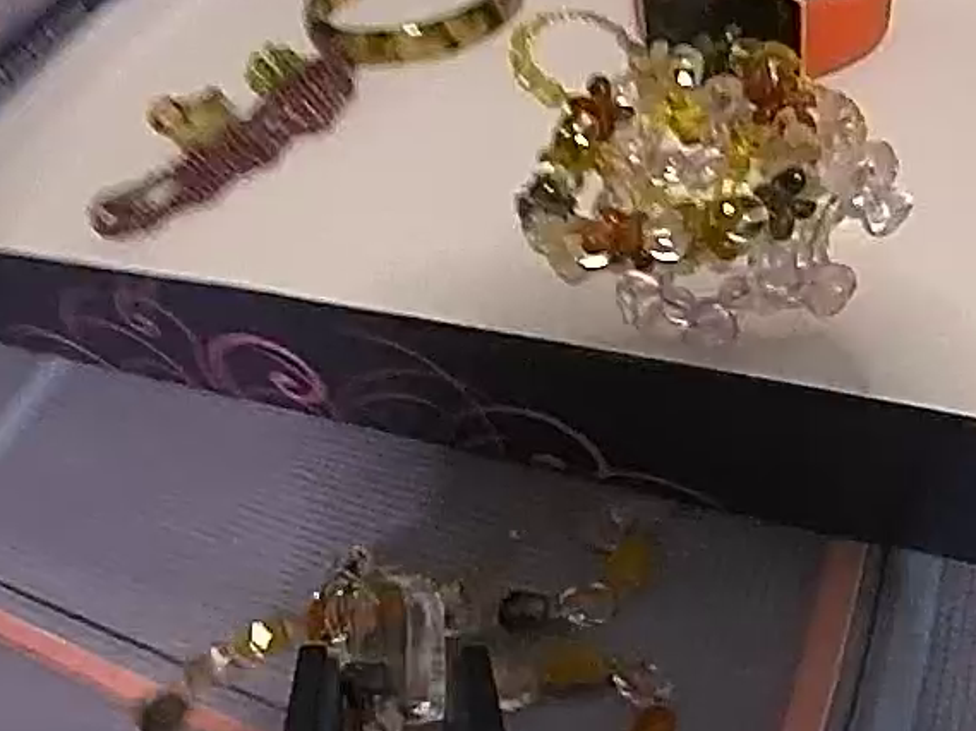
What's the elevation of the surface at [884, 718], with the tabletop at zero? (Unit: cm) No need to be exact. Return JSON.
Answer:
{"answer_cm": 0}
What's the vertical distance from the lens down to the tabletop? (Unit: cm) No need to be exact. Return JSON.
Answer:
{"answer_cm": 13}
